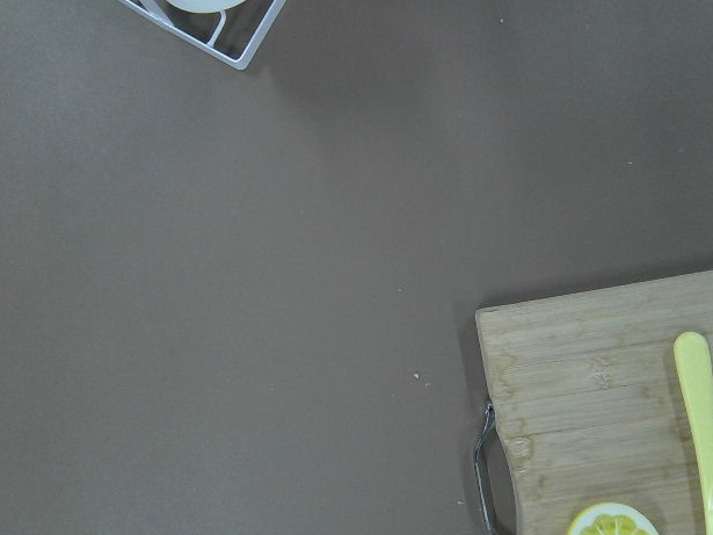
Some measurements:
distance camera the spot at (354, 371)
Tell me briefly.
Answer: The depth is 37.3 centimeters.
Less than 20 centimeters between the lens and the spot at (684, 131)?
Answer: No.
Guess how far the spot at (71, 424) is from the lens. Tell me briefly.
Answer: 38.0 centimeters from the camera.
